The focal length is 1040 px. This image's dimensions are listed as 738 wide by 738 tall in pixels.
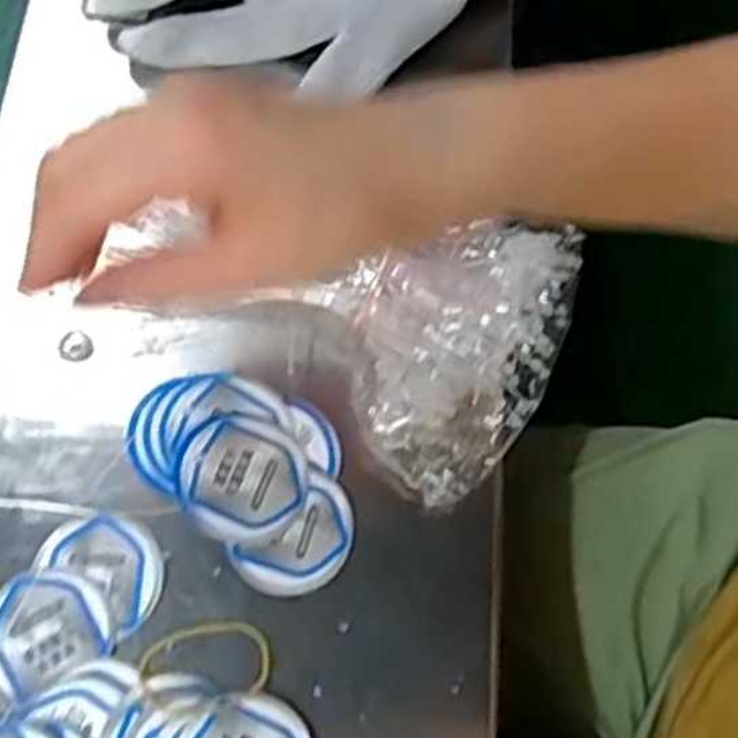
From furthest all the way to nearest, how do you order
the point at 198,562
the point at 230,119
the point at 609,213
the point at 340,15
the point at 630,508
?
1. the point at 630,508
2. the point at 340,15
3. the point at 198,562
4. the point at 609,213
5. the point at 230,119

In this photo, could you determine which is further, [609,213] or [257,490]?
[257,490]

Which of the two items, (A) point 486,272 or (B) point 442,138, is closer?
(B) point 442,138

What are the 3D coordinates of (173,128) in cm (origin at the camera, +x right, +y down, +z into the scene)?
(-5.4, -6.7, 28.5)

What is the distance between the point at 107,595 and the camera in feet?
1.316

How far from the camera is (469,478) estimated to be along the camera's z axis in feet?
1.373

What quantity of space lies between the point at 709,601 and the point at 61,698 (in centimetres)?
30.1

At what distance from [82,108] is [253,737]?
0.297 meters

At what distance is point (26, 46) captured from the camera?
503 millimetres

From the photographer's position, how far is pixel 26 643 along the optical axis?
394mm

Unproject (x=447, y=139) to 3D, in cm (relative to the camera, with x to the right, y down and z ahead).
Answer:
(2.3, -6.8, 30.1)

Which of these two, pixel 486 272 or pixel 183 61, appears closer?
pixel 486 272

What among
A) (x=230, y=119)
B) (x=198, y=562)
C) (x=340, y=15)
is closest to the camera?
(x=230, y=119)

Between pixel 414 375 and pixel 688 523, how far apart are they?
0.622ft

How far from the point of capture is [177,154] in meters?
0.285

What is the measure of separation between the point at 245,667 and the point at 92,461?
0.336 feet

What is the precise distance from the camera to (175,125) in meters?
0.285

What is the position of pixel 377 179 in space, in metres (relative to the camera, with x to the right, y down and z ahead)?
(0.003, -0.054, 0.293)

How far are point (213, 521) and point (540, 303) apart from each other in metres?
0.161

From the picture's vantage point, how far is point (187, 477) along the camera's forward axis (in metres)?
0.402

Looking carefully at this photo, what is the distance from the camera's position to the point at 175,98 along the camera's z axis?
286 mm

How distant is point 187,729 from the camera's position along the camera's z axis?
380 millimetres

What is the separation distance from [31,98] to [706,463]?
1.267 feet
